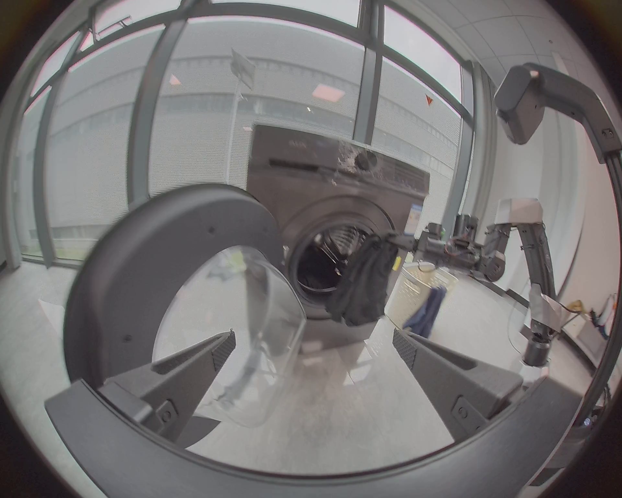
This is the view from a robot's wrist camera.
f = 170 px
Along the optical axis, point column 292, row 122 lies beyond the blue cloth near column 428, row 312 by 9.0 inches.
The camera sees point column 397, row 266 at a depth of 24.0 inches.
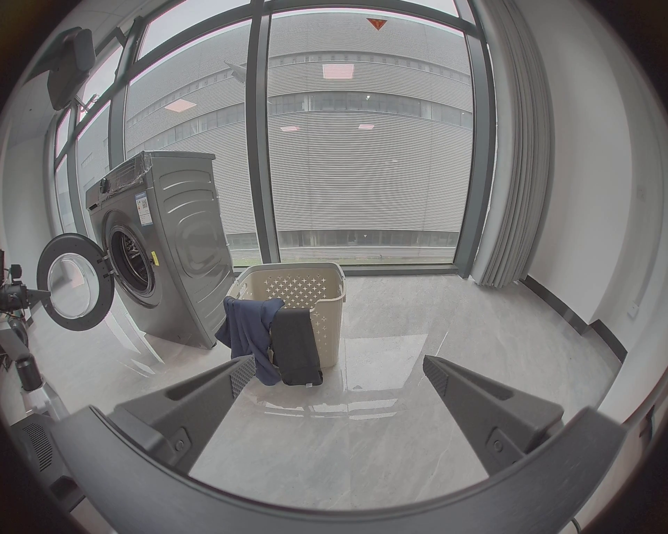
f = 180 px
Along the optical axis, point column 237, row 172 lies beyond point column 363, row 359 by 13.8 inches.
The camera sees the basket near column 305, row 293 at a depth of 30.2 inches.
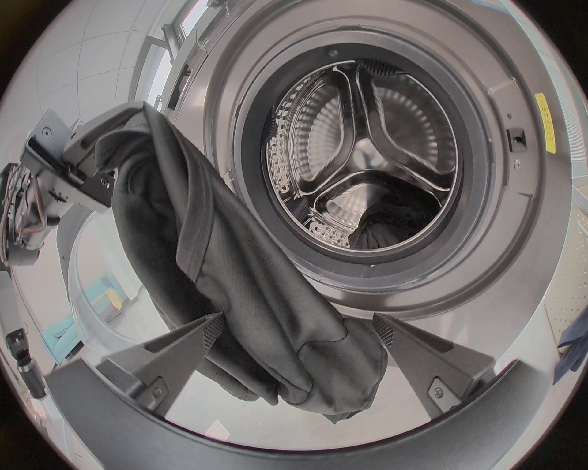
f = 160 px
Along the optical axis, point column 283, row 207 lies beyond point column 385, row 281 by 5.2 inches.
The camera sees the drum near column 367, row 153 at a depth of 14.0 inches.
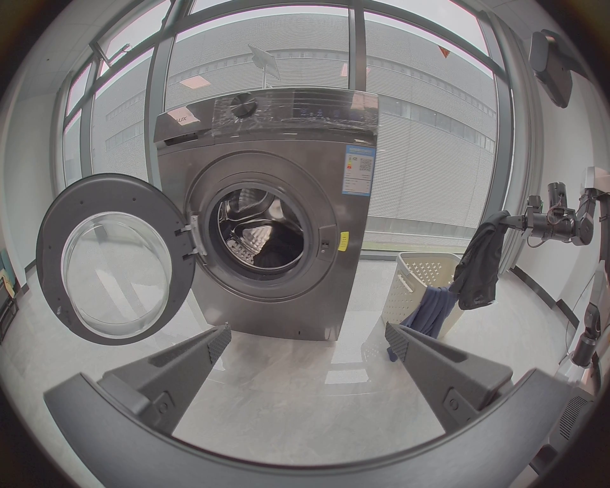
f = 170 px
Along the optical axis, point column 309, row 253 lies beyond point column 357, row 213 by 2.5 inches.
The camera sees the laundry basket near column 416, row 280 at a depth of 19.4 inches.
